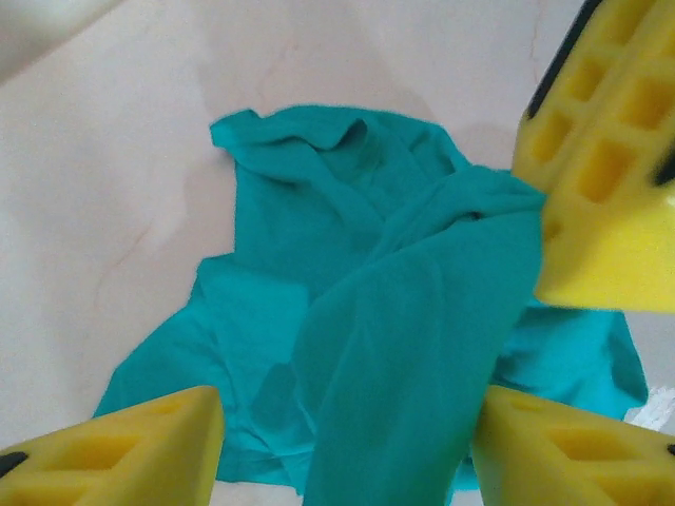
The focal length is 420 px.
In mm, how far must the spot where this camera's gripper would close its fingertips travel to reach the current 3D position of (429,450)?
24

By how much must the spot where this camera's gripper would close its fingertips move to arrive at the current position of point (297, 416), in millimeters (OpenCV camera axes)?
(-27, 71, 173)

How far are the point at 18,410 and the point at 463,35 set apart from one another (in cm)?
51.3

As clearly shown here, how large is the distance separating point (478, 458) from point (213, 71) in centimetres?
44.4

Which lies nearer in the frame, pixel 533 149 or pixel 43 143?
pixel 533 149

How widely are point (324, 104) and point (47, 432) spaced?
0.357m

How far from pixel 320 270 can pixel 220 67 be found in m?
0.267

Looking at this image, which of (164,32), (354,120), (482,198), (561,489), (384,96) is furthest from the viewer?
(164,32)

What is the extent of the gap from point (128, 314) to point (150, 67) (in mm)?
272

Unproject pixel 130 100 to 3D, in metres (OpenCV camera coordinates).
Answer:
(-0.216, -0.158, 0.428)

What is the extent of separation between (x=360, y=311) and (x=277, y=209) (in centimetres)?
25.2

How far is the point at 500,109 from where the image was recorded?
37.2 cm

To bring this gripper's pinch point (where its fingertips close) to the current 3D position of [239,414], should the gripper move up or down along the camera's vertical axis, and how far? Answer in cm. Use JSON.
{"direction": "down", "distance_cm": 7.5}

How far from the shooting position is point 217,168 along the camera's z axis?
38.4cm

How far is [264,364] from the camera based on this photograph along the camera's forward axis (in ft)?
0.929

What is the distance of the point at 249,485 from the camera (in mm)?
281

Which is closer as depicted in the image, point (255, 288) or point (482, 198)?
point (482, 198)

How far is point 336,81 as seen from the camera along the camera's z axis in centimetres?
40.6

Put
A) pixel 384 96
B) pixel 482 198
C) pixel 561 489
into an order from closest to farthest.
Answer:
pixel 561 489 → pixel 482 198 → pixel 384 96

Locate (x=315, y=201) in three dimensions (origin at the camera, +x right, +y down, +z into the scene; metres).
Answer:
(-0.018, -0.040, 0.329)

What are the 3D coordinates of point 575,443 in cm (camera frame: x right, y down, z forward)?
(4.2, 3.4, 7.2)

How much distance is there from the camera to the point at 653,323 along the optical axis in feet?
0.946

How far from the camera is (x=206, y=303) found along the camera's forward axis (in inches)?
11.92

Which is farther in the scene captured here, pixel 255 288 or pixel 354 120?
pixel 354 120

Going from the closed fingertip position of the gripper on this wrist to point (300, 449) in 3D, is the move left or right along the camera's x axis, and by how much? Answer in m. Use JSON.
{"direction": "left", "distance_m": 0.026}

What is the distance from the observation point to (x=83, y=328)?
339 mm

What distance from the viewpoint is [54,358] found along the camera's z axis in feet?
1.090
